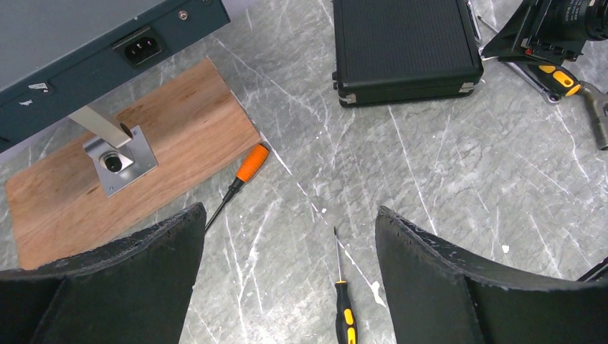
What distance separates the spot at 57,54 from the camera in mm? ~209 mm
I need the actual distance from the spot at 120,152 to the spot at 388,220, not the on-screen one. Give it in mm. ~496 mm
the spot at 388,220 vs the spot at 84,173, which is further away The spot at 84,173
